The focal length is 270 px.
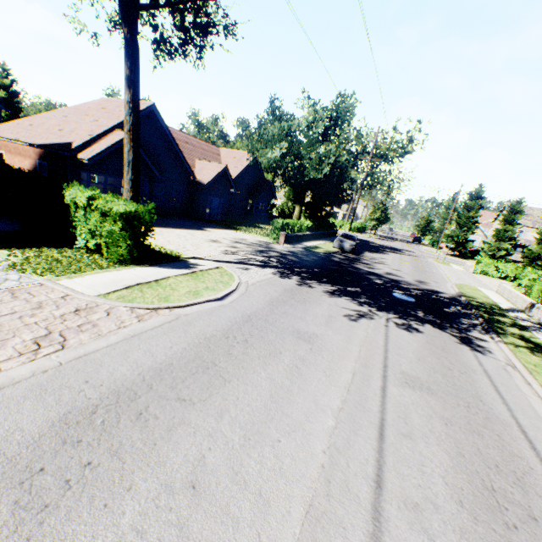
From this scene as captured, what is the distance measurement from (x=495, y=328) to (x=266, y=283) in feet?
32.9

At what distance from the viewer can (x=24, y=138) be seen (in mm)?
17031

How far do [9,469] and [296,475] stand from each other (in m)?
3.30

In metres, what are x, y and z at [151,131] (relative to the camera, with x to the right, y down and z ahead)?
(-8.64, -10.05, 19.55)

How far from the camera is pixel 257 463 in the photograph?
363cm

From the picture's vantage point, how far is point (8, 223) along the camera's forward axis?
11664mm

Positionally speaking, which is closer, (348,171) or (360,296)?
(360,296)

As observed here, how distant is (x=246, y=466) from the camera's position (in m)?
3.56

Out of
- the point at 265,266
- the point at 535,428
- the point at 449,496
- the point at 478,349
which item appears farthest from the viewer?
the point at 265,266

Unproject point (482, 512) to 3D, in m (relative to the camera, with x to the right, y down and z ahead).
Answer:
(2.82, 3.23, 3.62)

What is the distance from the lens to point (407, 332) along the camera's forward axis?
928 cm

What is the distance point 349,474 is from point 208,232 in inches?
708

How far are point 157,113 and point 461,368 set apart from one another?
883 inches

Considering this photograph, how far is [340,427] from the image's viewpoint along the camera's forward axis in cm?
455

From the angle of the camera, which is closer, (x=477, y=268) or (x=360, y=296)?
(x=360, y=296)

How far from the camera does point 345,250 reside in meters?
24.2

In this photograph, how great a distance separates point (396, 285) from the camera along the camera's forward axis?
1593 centimetres

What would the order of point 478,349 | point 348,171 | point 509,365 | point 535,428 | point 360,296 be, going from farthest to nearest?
point 348,171 > point 360,296 > point 478,349 > point 509,365 > point 535,428

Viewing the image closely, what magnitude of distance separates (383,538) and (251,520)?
1.52m

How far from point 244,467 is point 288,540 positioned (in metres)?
0.89

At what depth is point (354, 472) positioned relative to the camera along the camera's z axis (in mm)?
3791

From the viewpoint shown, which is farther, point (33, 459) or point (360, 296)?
point (360, 296)

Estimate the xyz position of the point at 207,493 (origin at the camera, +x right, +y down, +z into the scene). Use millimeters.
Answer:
(-743, 2584, 3150)
